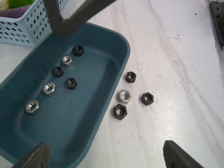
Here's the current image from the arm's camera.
Operator: how much to nudge the hand left or right for the light blue perforated basket @ (9,32)
[cm] Answer in JSON. Use signs: + is left.
Robot: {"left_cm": 20.3}
Operator: By how much should the gripper move forward to bring its tips level with the light blue perforated basket @ (9,32), in cm? Answer in JSON.
Robot: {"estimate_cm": 21.6}
